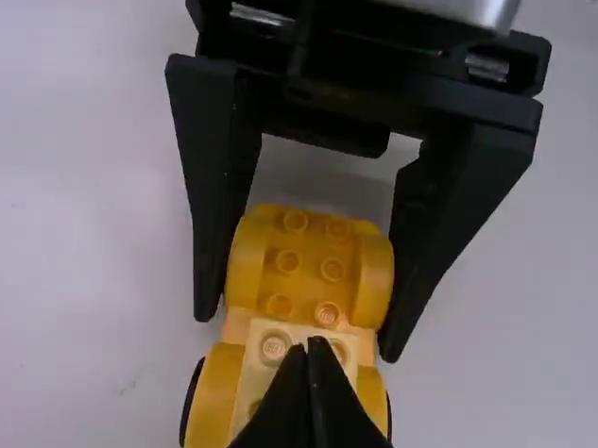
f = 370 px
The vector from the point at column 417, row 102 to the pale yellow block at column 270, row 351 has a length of 7.8 cm.
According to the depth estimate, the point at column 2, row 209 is 15.0 cm from the camera.
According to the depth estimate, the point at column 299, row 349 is 8.5 cm from the camera.
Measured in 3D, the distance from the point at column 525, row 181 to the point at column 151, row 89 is 19.6 cm.
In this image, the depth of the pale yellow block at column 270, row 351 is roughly 10.4 cm.
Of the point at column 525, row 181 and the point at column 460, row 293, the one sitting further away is the point at column 525, row 181.
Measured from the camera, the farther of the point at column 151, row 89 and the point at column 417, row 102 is the point at column 151, row 89.
